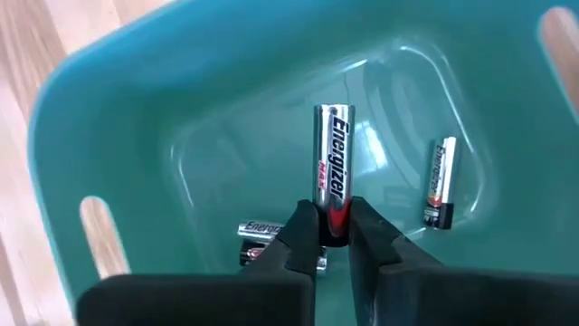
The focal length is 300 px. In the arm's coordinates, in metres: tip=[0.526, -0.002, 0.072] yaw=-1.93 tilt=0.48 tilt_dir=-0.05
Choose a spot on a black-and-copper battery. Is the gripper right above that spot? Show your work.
Black-and-copper battery: at (251, 248)
Spot straight below the gripper: (329, 207)
Offset right in the image: about -0.045 m
Offset up in the image: about -0.024 m
Image right, in the arm's axes = (cos(yaw), sin(yaw)) = (cos(-1.93), sin(-1.93)) = (-0.352, -0.936)
Image up, in the arm's axes = (-sin(yaw), cos(yaw)) = (0.936, -0.352)
Move = offset right * image right + offset up * image up = -0.045 * (-0.352, -0.936) + (-0.024) * (0.936, -0.352) = (-0.007, 0.051) m
Goal = tip + move = (0.526, -0.002) + (-0.007, 0.051) = (0.519, 0.049) m
Distance to move = sqrt((-0.007)^2 + 0.051^2) = 0.051 m
Lined up (within 0.02 m)? 0.051 >= 0.02, so no
